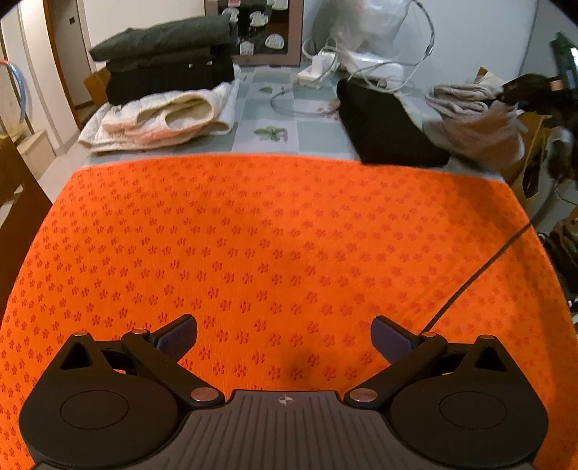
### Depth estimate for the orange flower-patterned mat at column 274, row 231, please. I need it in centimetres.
About 28.6 centimetres

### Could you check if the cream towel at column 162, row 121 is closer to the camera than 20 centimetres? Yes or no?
No

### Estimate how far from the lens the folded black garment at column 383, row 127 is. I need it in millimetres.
About 367 millimetres

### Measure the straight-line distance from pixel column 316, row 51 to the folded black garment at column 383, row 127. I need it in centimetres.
About 58.6 centimetres

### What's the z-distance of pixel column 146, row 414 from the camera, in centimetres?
About 4.8 centimetres

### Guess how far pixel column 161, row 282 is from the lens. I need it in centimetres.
About 24.6 centimetres

